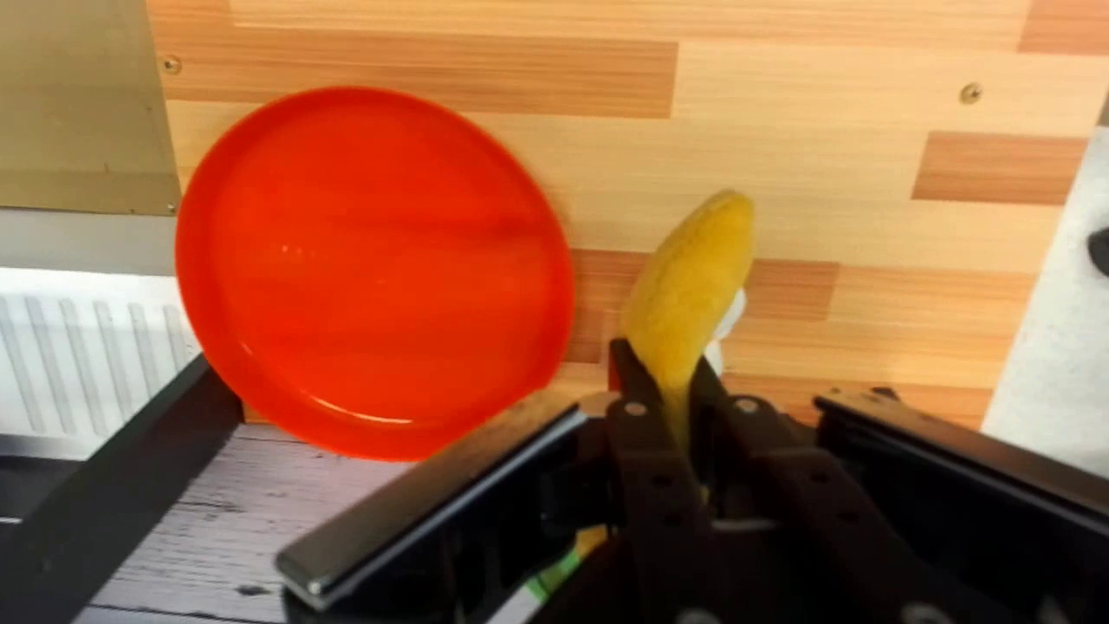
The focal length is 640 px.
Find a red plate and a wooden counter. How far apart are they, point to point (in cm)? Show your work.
Red plate: at (372, 260), depth ≈ 32.3 cm
Wooden counter: at (823, 191), depth ≈ 30.6 cm
Gap across the image ≈ 22.4 cm
Depth gap = 32.3 − 30.6 = 1.7 cm
Straight-line distance = √(gap across the image² + depth gap²) = √(22.4² + 1.7²) = 22.5 cm
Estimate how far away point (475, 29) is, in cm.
28.6
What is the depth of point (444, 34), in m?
0.287
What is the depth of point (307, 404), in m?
0.344
